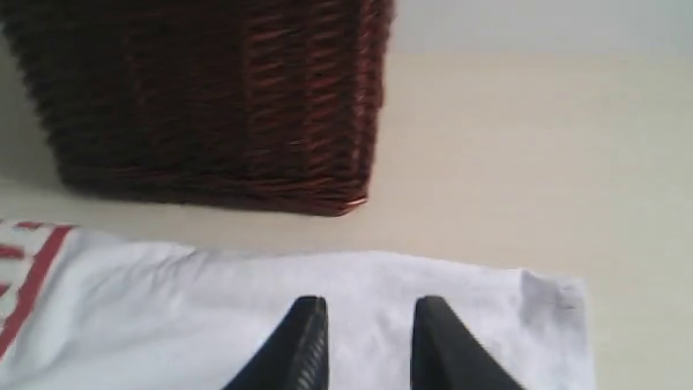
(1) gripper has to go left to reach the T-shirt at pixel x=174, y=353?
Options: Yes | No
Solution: Yes
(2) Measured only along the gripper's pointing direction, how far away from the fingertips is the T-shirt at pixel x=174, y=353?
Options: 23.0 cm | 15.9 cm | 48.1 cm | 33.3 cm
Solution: 23.0 cm
